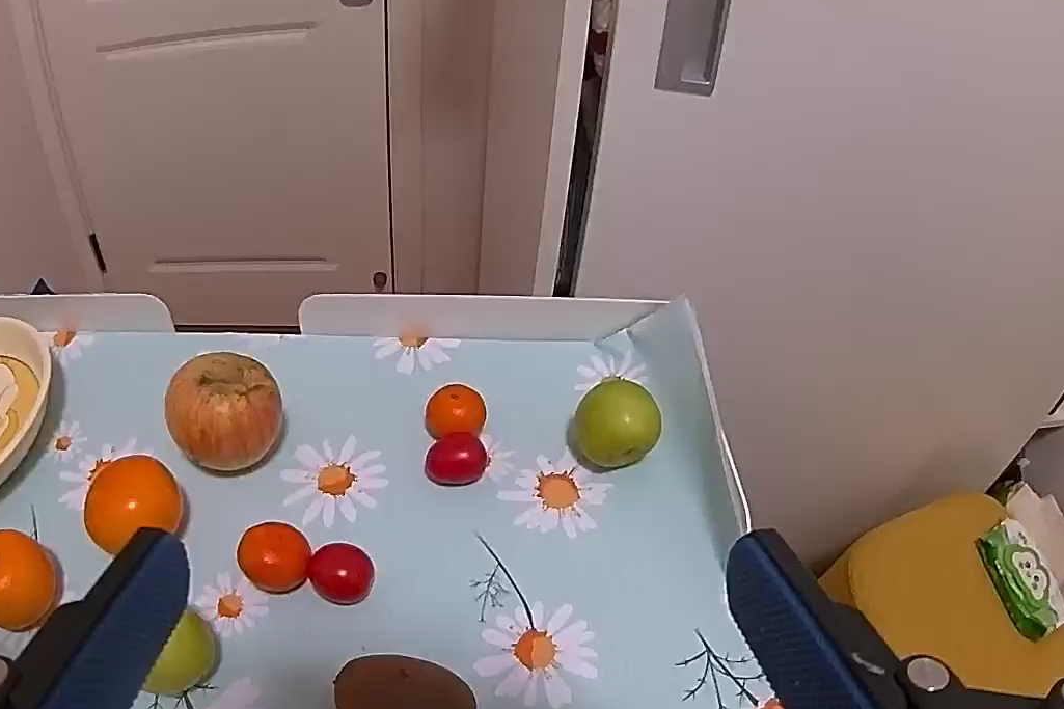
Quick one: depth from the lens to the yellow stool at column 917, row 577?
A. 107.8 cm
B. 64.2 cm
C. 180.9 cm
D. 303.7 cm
B
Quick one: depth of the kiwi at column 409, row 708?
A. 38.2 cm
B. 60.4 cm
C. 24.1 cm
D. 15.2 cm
C
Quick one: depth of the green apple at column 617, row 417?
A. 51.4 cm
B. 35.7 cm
B
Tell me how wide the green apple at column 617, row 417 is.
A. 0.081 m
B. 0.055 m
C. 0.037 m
B
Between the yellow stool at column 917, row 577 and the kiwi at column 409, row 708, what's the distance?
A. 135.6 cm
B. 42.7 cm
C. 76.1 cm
C
